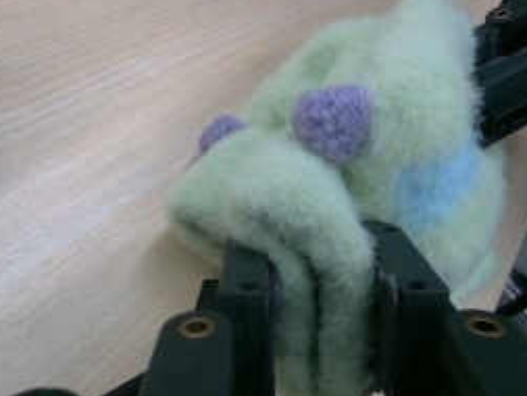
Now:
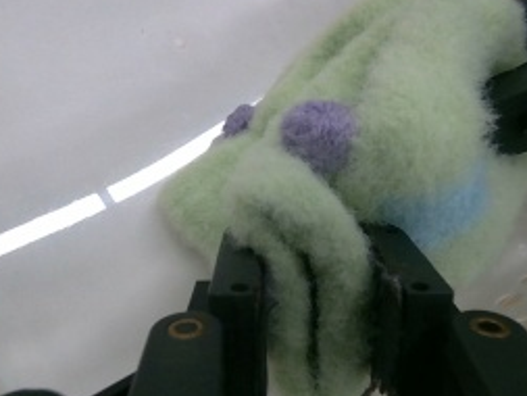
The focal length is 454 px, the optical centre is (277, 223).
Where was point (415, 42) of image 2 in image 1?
moved
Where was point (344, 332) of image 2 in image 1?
moved
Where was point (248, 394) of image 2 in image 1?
on the gripper
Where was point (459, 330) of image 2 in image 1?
on the gripper
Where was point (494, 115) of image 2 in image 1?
moved
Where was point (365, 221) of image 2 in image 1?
moved
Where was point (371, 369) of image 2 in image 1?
on the gripper
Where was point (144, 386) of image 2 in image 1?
on the gripper
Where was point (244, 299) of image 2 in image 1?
on the gripper
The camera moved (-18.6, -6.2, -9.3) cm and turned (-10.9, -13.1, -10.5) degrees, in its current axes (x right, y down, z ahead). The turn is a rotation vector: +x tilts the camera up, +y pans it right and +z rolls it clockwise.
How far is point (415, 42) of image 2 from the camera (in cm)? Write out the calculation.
Match in image 1: it moved, so can't triangulate
Depth ≈ 9.5 cm
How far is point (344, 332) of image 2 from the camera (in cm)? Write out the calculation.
Match in image 1: it moved, so can't triangulate
Depth ≈ 8.4 cm
